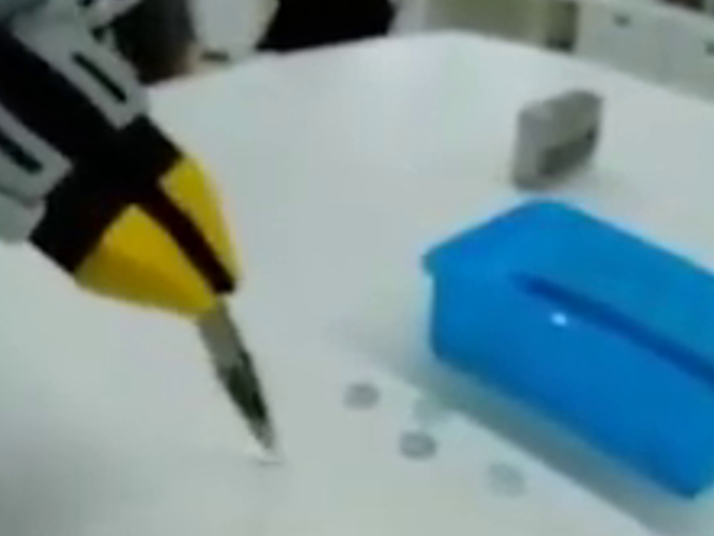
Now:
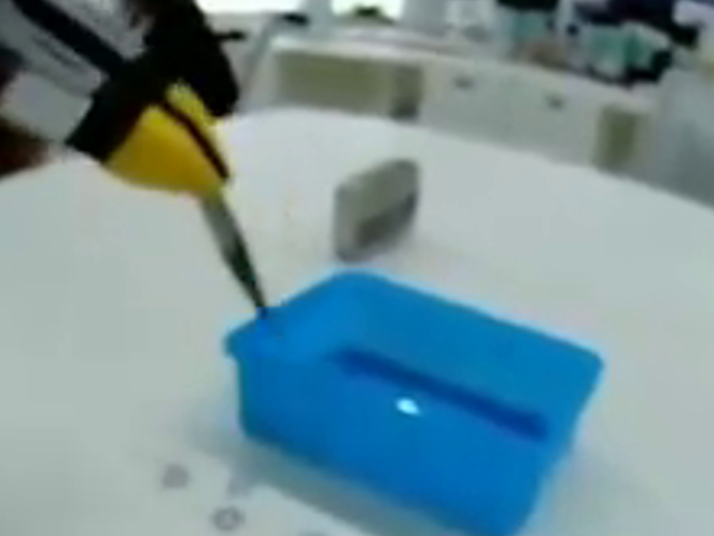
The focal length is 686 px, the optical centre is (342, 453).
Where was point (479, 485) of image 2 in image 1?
[675, 438]
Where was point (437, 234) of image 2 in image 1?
[617, 170]
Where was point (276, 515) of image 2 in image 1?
[467, 444]
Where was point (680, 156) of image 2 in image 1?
out of view
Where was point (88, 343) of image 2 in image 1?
[264, 253]
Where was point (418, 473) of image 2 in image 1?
[618, 417]
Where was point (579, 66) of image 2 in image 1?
out of view
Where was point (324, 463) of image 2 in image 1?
[517, 396]
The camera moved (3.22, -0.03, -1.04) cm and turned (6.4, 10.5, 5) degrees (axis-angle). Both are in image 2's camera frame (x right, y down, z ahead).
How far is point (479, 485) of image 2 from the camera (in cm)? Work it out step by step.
Match in image 1: (675, 438)
Lens distortion: too large to triangulate
Estimated depth ≈ 29.3 cm
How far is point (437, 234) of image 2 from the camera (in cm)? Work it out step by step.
Match in image 1: (617, 170)
Lens distortion: too large to triangulate
Estimated depth ≈ 63.8 cm
